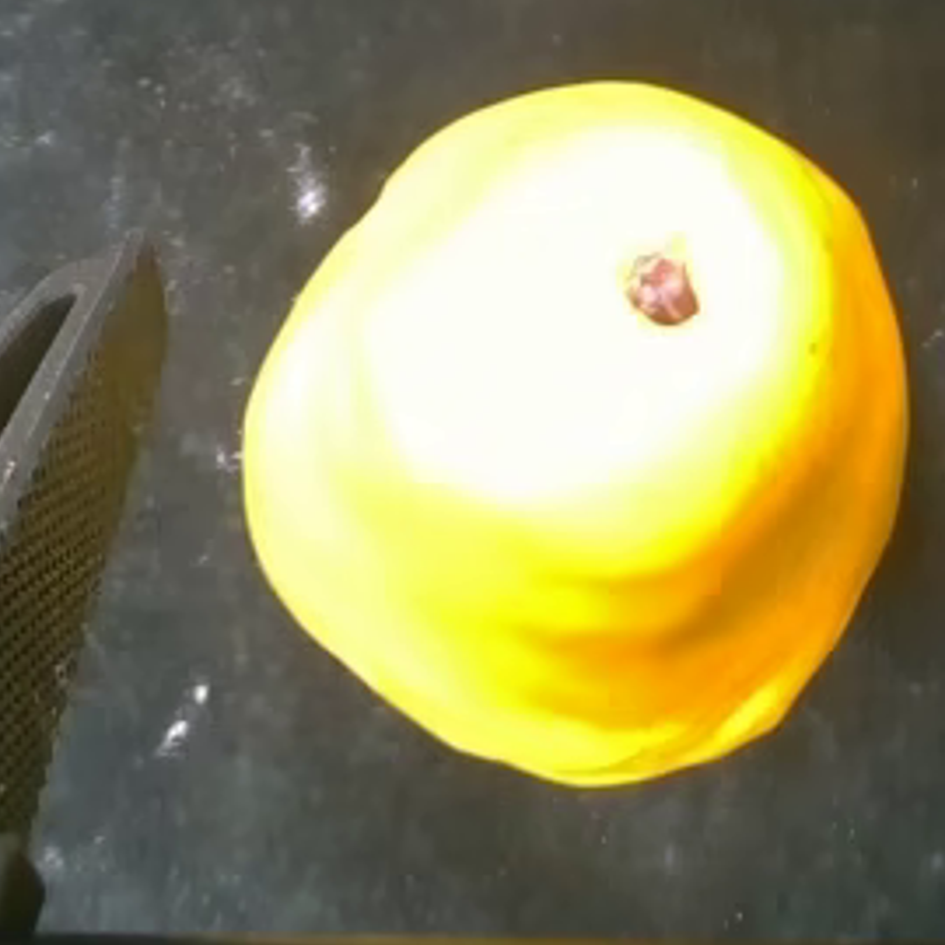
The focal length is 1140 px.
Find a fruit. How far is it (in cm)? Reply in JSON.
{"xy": [572, 453], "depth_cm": 8.9}
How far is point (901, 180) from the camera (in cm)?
14.6
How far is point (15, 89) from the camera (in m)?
0.15
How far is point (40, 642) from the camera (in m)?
0.10
